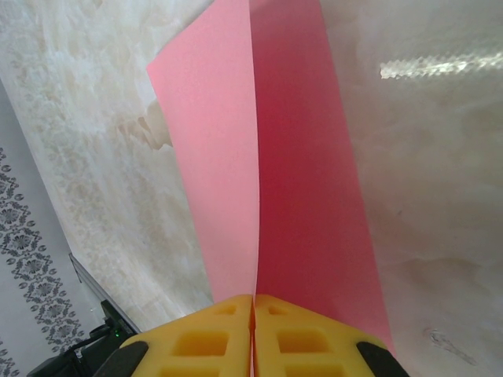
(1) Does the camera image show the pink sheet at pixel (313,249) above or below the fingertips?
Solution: above
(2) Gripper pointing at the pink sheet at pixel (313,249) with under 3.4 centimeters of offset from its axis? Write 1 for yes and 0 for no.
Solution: 1
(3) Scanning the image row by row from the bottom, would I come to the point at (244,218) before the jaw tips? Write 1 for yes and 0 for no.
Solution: 0
